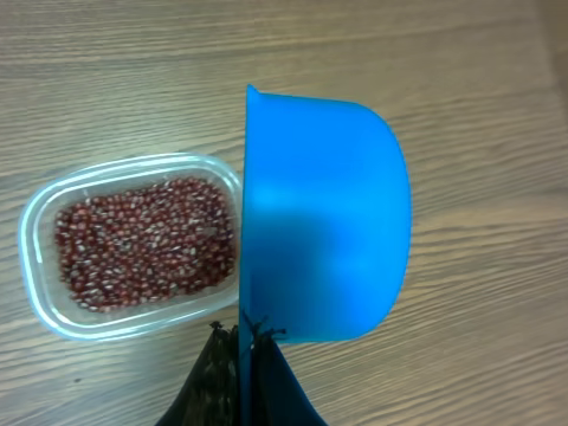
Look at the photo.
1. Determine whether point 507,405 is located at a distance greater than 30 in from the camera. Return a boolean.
False
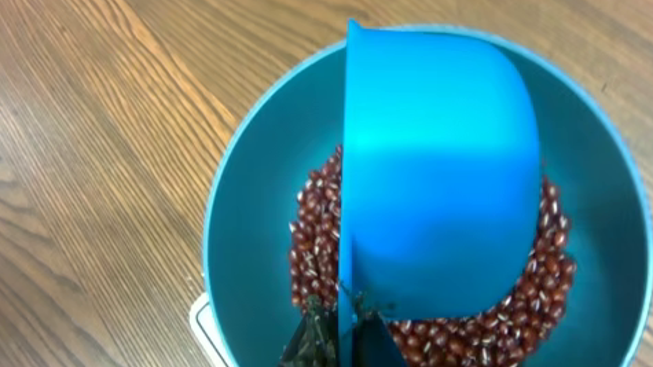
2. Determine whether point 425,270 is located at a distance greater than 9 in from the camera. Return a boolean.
False
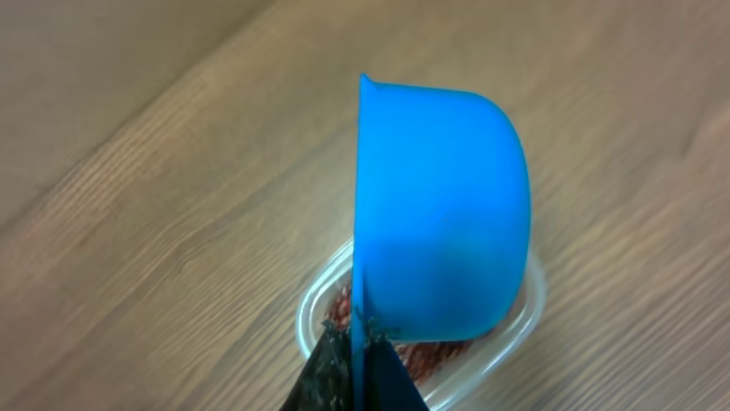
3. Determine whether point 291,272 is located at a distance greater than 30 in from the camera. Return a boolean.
False
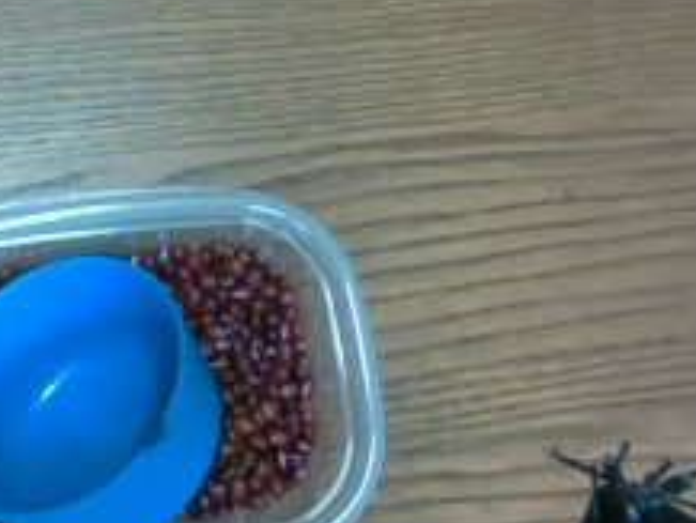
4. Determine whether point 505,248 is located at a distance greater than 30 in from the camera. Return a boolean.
False
